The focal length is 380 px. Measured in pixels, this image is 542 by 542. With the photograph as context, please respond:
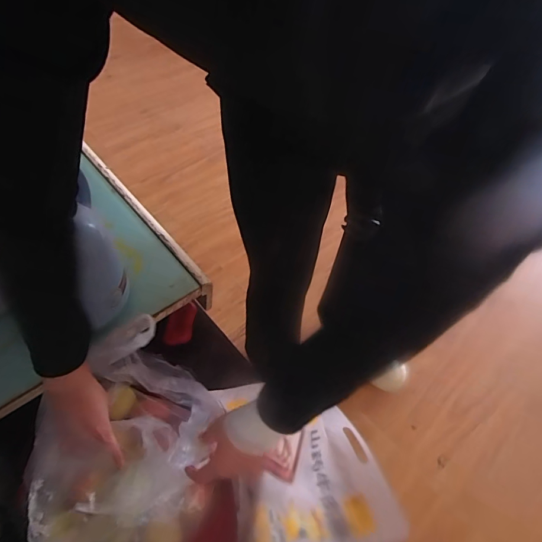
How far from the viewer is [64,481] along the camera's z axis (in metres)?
0.47

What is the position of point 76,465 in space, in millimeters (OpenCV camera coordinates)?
(-261, 261, 486)

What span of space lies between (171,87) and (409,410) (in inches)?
66.63

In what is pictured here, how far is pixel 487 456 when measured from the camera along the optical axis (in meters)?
1.10

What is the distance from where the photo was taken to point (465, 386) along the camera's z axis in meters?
1.22

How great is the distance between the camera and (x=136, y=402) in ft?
2.10

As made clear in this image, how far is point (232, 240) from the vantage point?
4.687ft

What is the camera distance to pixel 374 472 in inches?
26.94

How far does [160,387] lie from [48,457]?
6.75 inches

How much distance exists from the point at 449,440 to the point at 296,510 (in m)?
0.76

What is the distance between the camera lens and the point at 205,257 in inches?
55.33

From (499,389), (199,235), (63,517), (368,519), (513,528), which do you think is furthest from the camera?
(199,235)

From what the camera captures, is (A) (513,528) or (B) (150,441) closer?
(B) (150,441)

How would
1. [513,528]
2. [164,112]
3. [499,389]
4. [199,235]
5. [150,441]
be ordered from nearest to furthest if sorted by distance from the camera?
[150,441] → [513,528] → [499,389] → [199,235] → [164,112]

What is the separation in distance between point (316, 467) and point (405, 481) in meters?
0.57

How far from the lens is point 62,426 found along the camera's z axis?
0.49 metres

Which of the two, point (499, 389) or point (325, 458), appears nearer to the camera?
point (325, 458)

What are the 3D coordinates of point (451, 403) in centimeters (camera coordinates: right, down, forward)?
(56.6, 41.9, 119.1)

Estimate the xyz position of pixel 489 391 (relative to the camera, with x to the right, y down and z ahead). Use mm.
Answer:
(700, 388, 1221)

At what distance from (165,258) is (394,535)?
656 mm

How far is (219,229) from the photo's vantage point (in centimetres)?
146.1

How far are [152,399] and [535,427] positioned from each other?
3.853 ft

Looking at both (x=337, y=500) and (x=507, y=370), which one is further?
(x=507, y=370)
